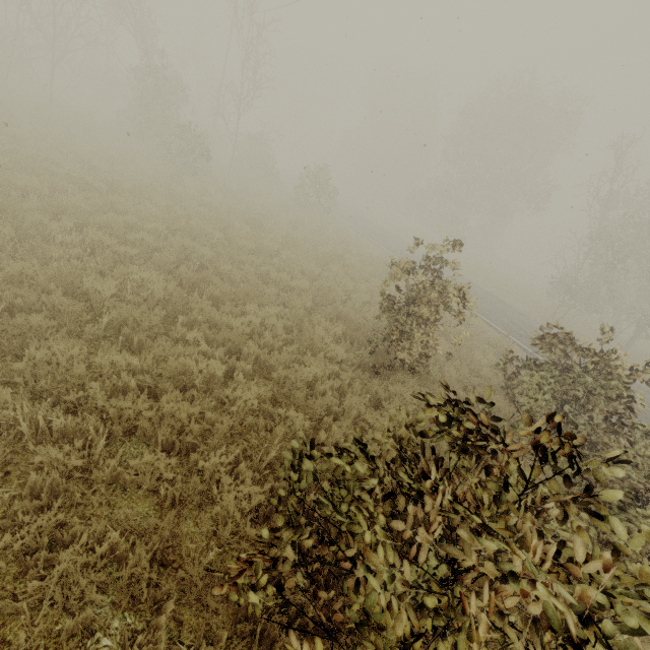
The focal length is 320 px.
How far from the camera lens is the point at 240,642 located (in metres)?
2.87

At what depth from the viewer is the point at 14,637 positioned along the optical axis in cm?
243

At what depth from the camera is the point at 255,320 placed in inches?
271

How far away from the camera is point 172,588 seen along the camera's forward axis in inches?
119

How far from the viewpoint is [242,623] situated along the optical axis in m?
2.99

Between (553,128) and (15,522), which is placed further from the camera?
(553,128)

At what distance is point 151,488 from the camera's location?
12.0ft

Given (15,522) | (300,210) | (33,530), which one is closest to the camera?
(33,530)

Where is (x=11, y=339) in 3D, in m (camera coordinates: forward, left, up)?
(4.31, 4.15, -0.20)

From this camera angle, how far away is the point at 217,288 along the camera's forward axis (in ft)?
25.4

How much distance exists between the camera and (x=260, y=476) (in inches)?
161

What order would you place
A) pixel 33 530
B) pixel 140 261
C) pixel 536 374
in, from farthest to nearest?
pixel 140 261
pixel 536 374
pixel 33 530

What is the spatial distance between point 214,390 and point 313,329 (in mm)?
3043

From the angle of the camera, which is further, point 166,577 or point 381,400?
point 381,400

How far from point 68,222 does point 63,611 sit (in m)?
7.78

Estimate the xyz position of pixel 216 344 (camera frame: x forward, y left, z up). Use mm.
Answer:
(5934, 1975, -362)

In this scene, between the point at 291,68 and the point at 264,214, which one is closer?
the point at 264,214

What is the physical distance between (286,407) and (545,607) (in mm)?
3867

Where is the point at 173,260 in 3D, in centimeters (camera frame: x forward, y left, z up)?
(767, 358, 152)

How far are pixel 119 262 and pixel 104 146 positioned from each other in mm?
12100
